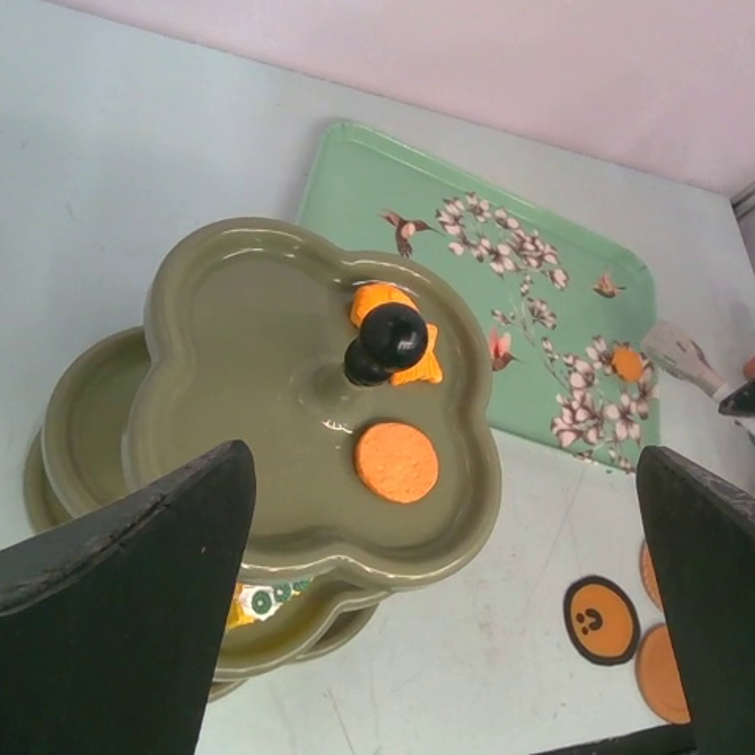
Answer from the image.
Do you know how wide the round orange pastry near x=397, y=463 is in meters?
0.04 m
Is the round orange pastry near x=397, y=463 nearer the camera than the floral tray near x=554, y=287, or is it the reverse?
the round orange pastry
